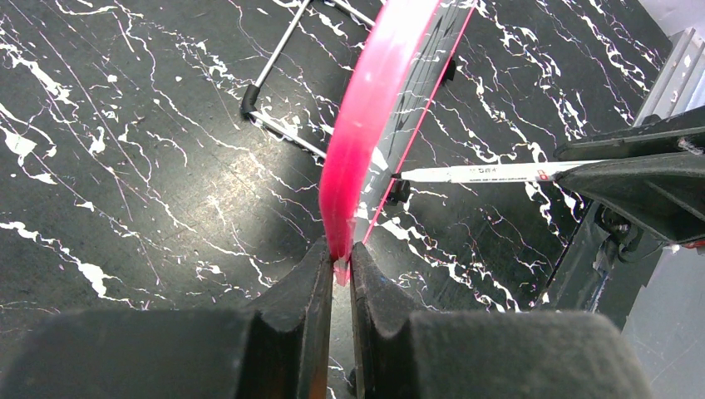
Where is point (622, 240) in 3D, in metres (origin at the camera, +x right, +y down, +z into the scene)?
(0.342, 0.046, 0.439)

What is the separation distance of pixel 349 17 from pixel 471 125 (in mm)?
172

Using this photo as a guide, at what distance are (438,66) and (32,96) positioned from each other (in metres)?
0.334

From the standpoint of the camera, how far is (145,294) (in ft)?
0.883

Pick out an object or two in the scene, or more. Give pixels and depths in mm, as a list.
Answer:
- black rubber cap (248, 97): 312 mm

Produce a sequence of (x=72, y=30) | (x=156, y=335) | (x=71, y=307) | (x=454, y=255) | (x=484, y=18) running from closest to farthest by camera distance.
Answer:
(x=156, y=335), (x=71, y=307), (x=72, y=30), (x=454, y=255), (x=484, y=18)

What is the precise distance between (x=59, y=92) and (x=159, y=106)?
0.225ft

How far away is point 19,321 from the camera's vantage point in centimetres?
24.3

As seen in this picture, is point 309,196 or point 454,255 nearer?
point 309,196

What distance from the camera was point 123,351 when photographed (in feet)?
0.102

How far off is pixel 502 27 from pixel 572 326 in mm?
484

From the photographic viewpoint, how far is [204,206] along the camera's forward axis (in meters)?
0.292

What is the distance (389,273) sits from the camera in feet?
1.109

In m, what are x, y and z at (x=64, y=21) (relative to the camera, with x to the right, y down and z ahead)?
(-0.219, -0.141, 0.276)

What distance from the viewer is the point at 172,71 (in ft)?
0.974

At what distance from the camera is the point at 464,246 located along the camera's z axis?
37.0cm

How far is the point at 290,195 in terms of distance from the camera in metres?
0.316

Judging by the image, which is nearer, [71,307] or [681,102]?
[71,307]
